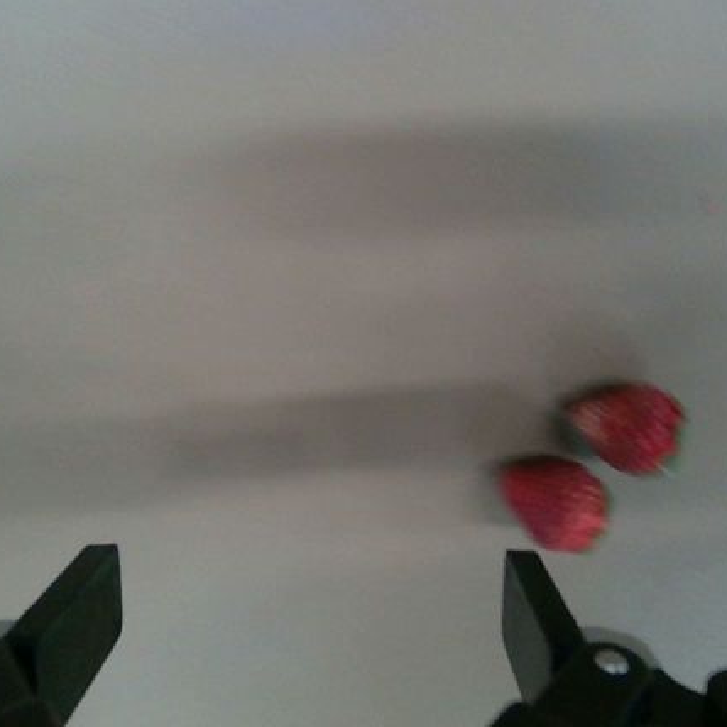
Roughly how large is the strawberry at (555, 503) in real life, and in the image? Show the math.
Actual size ~ 3.3 cm
Endpoints: (508, 503), (606, 503)
Size in pixels = 606 - 508 = 98 px
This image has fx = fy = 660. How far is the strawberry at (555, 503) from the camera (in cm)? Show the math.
Distance from the camera = focal length * actual size / size in pixels = 660 * 3.3 / 98 = 22.2 cm
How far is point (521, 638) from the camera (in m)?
0.13
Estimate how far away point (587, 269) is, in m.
0.22
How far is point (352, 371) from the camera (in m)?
0.23
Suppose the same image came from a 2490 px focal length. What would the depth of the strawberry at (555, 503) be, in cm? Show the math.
Distance from the camera = focal length * actual size / size in pixels = 2490 * 3.3 / 98 = 83.8 cm
